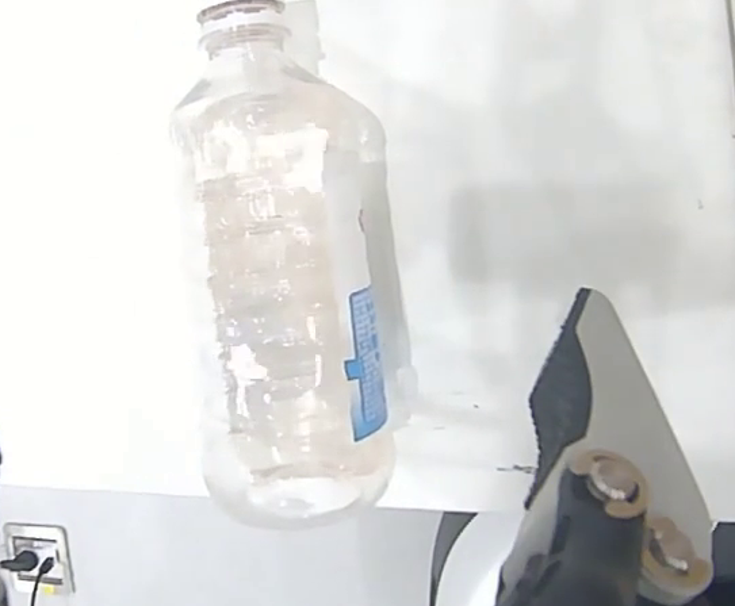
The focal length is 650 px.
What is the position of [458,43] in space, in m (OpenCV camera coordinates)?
(0.032, -0.092, 0.233)

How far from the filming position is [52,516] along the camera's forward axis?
3.226 ft

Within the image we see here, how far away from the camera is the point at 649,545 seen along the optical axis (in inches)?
3.70

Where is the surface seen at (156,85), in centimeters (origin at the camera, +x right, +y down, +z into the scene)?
(-8.3, -8.7, 24.4)

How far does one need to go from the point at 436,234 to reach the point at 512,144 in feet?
0.134

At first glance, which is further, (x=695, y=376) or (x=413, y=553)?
(x=413, y=553)

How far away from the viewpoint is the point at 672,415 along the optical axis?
248 mm

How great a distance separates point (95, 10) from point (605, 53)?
0.193 meters

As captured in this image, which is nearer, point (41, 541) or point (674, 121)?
point (674, 121)

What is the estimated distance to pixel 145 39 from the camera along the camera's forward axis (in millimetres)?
242

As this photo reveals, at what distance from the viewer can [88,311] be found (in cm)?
26.1

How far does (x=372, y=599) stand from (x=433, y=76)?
88.6cm

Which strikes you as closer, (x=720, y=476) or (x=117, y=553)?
(x=720, y=476)

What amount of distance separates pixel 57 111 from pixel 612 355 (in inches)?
9.09

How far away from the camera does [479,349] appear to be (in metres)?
0.249

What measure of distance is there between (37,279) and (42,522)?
2.937ft

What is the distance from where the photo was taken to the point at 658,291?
0.791 feet

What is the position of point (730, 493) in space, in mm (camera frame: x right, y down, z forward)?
(126, 66, 251)

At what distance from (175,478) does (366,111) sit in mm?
168

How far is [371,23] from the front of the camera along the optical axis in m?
0.234

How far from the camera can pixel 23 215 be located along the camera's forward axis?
10.14 inches
